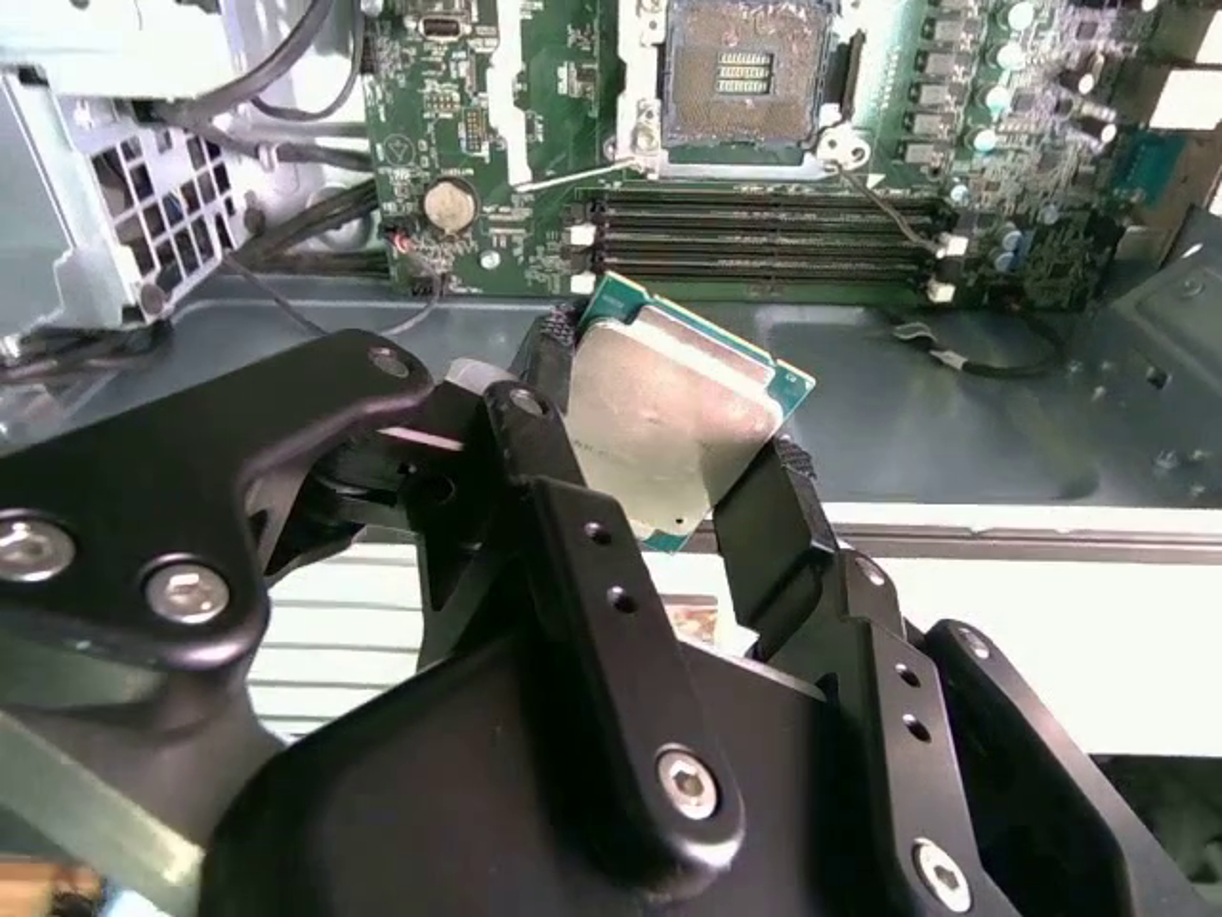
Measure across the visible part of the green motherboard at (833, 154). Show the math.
Actual size ≈ 29.8 cm
Opposite edges: (375, 154), (1150, 154)
Apparent size = 1150 - 375 = 775 px
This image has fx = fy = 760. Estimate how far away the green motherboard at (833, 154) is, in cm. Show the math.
Depth = focal length · actual size / apparent size = 760 · 29.8 / 775 = 29.2 cm
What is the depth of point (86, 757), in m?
0.057
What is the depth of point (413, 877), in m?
0.054
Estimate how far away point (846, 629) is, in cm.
10.6
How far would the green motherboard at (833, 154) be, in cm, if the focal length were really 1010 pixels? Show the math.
Depth = focal length · actual size / apparent size = 1010 · 29.8 / 775 = 38.8 cm
